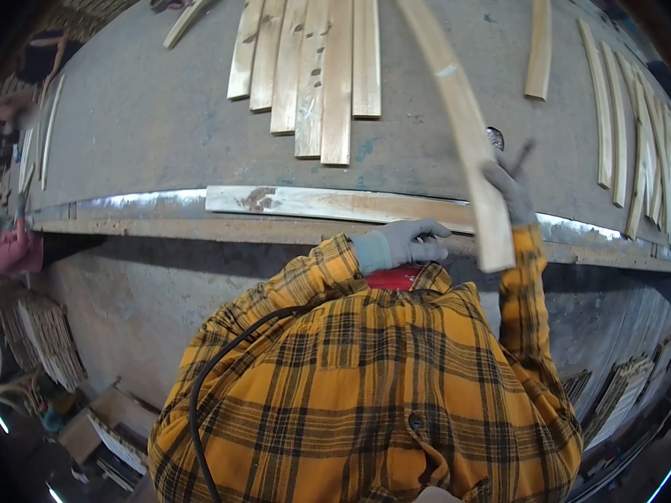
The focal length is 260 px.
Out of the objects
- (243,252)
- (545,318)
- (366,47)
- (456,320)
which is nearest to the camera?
(456,320)

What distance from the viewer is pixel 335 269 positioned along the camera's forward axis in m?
0.308

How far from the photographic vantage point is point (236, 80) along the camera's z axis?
16.52 inches

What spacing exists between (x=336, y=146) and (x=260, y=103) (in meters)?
0.180

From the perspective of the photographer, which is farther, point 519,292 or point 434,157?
point 434,157

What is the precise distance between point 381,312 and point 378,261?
9.8 centimetres

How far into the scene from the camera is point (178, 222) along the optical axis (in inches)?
19.98

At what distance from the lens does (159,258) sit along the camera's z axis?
144.8 cm

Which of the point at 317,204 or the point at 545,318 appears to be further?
the point at 317,204

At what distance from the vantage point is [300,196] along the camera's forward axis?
0.445 m

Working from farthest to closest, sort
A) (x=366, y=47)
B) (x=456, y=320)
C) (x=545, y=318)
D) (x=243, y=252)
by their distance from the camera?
(x=243, y=252) → (x=366, y=47) → (x=545, y=318) → (x=456, y=320)

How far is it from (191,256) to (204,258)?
0.364 feet

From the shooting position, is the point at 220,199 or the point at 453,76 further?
the point at 220,199

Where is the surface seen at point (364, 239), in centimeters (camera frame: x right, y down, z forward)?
(3.5, -1.4, 31.1)

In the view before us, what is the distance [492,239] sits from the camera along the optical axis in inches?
10.99

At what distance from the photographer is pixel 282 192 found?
1.467ft

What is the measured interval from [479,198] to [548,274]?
133.5 cm

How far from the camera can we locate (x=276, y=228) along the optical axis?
474mm

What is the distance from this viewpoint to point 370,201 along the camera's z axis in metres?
0.433

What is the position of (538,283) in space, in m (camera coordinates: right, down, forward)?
(0.285, 0.045, 0.279)

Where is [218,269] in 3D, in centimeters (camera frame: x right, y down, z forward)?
(-69.0, 10.7, 140.7)

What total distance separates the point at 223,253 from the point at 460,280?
4.406 feet

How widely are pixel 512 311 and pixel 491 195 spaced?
0.581 ft
